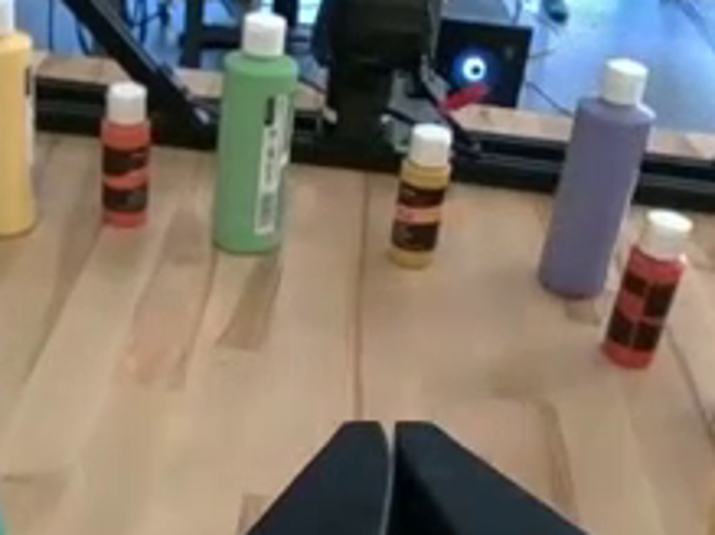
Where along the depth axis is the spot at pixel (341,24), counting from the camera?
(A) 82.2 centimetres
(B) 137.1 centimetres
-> (A)
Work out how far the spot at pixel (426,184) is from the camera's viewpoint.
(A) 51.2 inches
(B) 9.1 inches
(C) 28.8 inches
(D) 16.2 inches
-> (C)
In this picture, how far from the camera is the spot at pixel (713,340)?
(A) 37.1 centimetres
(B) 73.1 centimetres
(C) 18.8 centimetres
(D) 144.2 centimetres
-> (B)
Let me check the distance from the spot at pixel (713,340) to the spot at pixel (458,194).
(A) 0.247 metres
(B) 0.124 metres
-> (A)
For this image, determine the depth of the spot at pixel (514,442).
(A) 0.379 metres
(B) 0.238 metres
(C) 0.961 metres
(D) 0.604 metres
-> (D)
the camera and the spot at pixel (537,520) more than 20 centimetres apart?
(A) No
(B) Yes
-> (A)
